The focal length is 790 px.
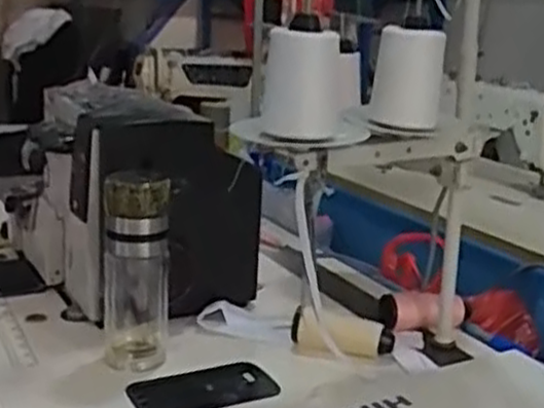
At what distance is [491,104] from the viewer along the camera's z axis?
5.860ft

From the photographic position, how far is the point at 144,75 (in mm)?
2052

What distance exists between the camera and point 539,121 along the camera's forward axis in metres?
1.663

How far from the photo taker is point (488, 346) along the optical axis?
0.917m

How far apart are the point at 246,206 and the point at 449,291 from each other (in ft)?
0.870

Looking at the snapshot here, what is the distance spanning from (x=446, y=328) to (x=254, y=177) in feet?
0.966

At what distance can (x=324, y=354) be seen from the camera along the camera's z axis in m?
0.887

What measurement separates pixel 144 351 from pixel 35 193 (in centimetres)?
36.7

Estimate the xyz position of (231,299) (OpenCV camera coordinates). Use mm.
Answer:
(-50, 119, 990)

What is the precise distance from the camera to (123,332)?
89.2 cm

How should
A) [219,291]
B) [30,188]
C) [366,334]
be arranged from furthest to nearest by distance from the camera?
[30,188] → [219,291] → [366,334]

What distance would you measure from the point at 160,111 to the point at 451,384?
472mm

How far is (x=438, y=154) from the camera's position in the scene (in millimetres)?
853

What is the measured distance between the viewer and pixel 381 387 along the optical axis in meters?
0.802

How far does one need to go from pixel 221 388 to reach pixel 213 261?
19.6 cm

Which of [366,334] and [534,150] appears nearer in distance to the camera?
[366,334]

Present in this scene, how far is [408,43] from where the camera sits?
77.5 centimetres

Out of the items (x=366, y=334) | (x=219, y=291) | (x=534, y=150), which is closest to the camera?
(x=366, y=334)

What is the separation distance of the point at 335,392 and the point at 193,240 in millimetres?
252

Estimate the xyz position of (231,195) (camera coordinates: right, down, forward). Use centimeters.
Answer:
(-4.8, -1.0, 95.5)

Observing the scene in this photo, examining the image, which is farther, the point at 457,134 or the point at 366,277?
the point at 366,277

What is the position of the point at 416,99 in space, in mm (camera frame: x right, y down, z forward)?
(144, -104, 785)

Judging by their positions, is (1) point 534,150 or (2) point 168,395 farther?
(1) point 534,150
